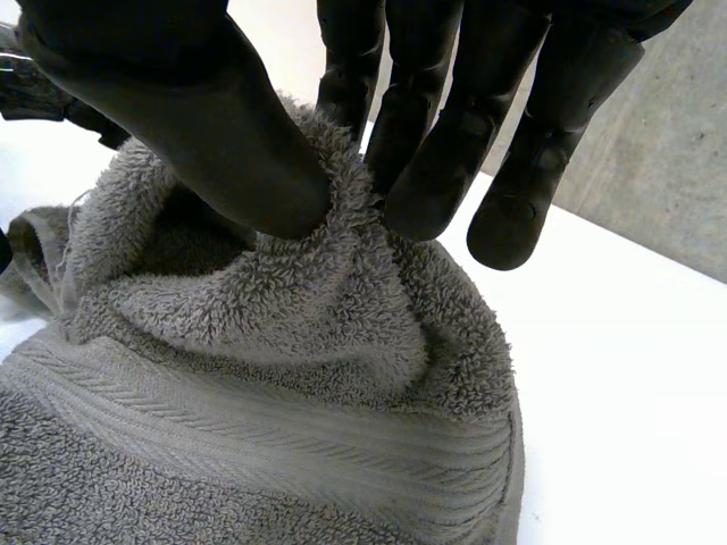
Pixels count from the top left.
1. Kindly provide the distance between pixel column 247, row 19 and pixel column 573, row 259.
a: 102.7 centimetres
b: 67.2 centimetres
b
2. Who is nearer to the camera, pixel column 686, row 90 or pixel column 247, row 19?
a: pixel column 247, row 19
b: pixel column 686, row 90
b
3. Which is further into the scene, pixel column 295, row 70 or pixel column 649, row 116?
a: pixel column 295, row 70
b: pixel column 649, row 116
a
4. How far is pixel column 649, row 116 located from pixel column 679, row 214?
a: 42.2 centimetres
b: 13.5 centimetres
c: 23.8 centimetres
b
